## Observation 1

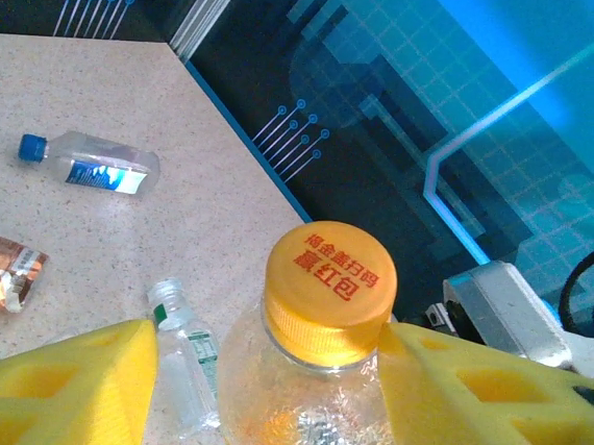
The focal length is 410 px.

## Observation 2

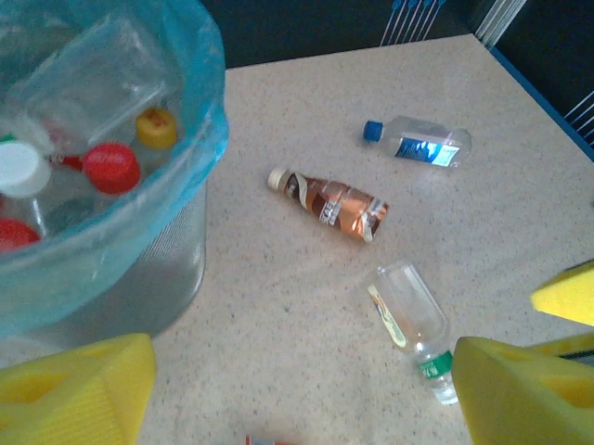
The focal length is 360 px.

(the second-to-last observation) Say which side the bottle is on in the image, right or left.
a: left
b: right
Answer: a
